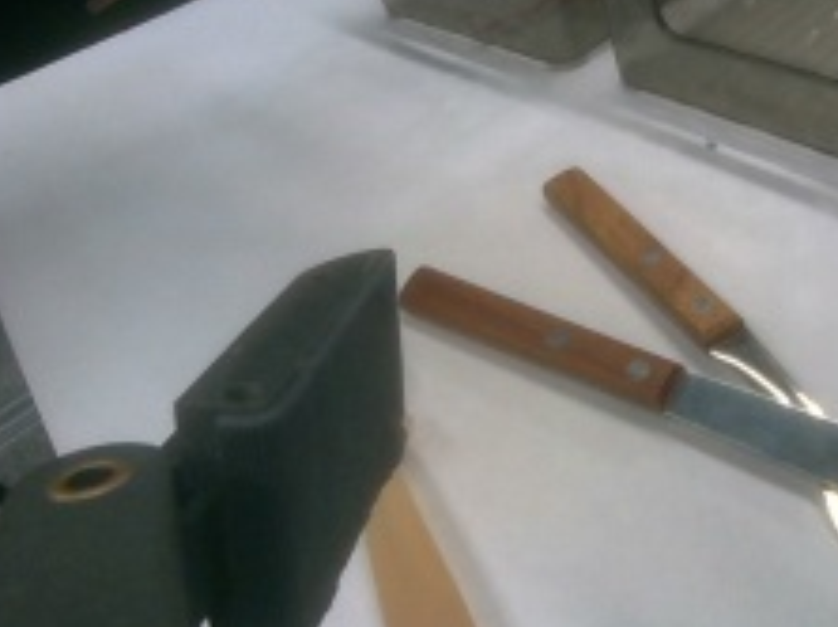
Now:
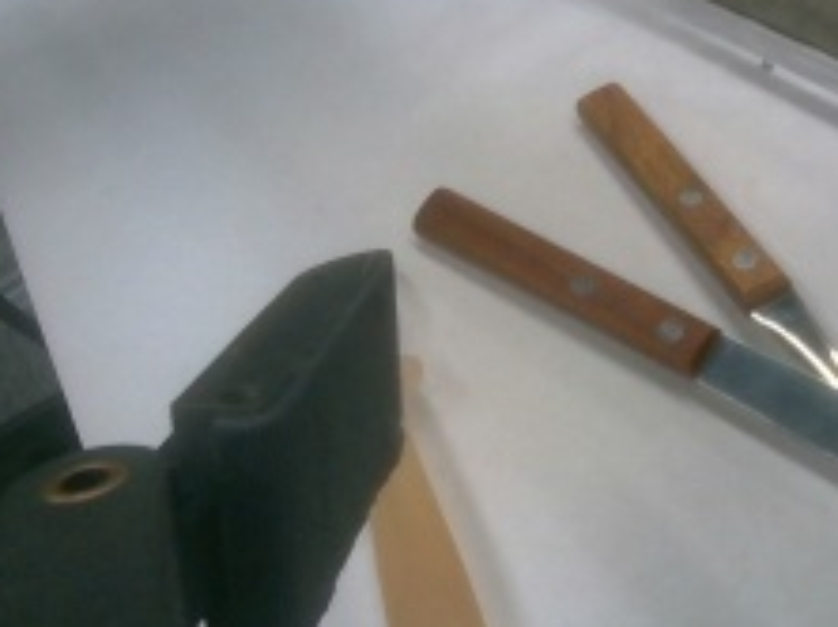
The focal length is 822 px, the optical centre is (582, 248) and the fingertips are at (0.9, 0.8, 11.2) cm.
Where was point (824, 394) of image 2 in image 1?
[781, 413]
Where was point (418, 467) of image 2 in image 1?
[414, 509]
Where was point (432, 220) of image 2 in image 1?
[415, 296]
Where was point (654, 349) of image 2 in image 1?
[625, 388]
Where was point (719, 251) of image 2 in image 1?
[677, 299]
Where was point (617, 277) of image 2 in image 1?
[587, 329]
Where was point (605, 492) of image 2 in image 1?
[588, 521]
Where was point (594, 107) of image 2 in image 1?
[559, 188]
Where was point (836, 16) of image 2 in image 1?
[768, 98]
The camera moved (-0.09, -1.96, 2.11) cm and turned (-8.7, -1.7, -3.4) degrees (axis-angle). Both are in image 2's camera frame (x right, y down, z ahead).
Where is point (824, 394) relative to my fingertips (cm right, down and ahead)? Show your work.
Same point in image 1: (781, 413)
Lens distortion: small
With the camera's turn undone = (781, 413) rotated by (8.7, 1.7, 3.4) degrees = (796, 299)
Shift in y = 299 − 394 = -95 px
Pixels from centre = 299 − 248 = 51 px
Depth = (focal length × move down − pixels from centre × move ahead) ÷ shift = (822 × (-1.96) − 51 × 2.11) ÷ (-95) = (-1611.12 − 107.61) ÷ (-95) = -1718.73 ÷ (-95) = 18.1 cm
Right of the camera = (x − centre x) × depth ÷ focal length = (824 − 582) × 18.1 ÷ 822 = 5.3 cm
Down from the camera = (y − centre y) × depth ÷ focal length = (394 − 248) × 18.1 ÷ 822 = 3.2 cm
From the fingertips = (right, down, depth) − fingertips = (5.3, 3.2, 18.1) − (0.9, 0.8, 11.2) = (4.4, 2.4, 6.9) cm
Between the fingers? no
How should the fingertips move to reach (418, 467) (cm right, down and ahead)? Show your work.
Same point in image 1: (414, 509)
Lens distortion: small
With the camera's turn undone = (414, 509) rotated by (8.7, 1.7, 3.4) degrees = (434, 367)
Shift in y = 367 − 467 = -100 px
Pixels from centre = 367 − 248 = 119 px
Depth = (focal length × move down − pixels from centre × move ahead) ÷ shift = (822 × (-1.96) − 119 × 2.11) ÷ (-100) = (-1611.12 − 251.09) ÷ (-100) = -1862.21 ÷ (-100) = 18.6 cm
Right of the camera = (x − centre x) × depth ÷ focal length = (418 − 582) × 18.6 ÷ 822 = -3.7 cm
Down from the camera = (y − centre y) × depth ÷ focal length = (467 − 248) × 18.6 ÷ 822 = 5.0 cm
From the fingertips = (right, down, depth) − fingertips = (-3.7, 5.0, 18.6) − (0.9, 0.8, 11.2) = (-4.6, 4.2, 7.4) cm
Between the fingers? no
